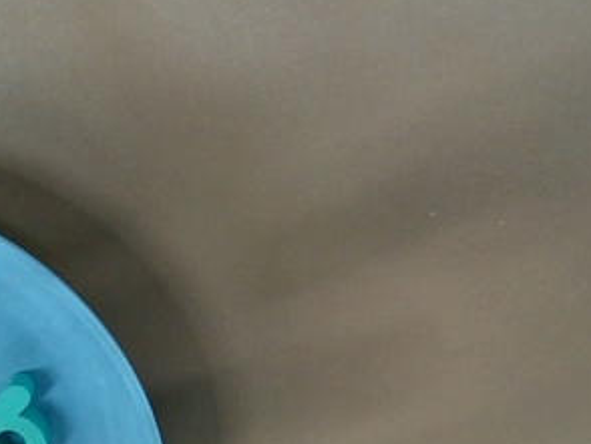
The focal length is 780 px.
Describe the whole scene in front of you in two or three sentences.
Most of the view is a bare brownish-grey surface with soft shadows across it. In the bottom left corner, part of a blue object with a curved edge is visible, and a curvy teal piece on it is cut off by the edge of the picture.
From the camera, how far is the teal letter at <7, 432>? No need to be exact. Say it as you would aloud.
Twenty-five centimetres.
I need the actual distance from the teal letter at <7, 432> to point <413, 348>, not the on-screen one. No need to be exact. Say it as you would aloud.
Thirteen centimetres.
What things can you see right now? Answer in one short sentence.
I can see a round-edged blue item with a teal piece on it, on a plain brownish-grey surface.
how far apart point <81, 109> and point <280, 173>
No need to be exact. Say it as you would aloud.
Six centimetres.
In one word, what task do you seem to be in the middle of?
Unclear
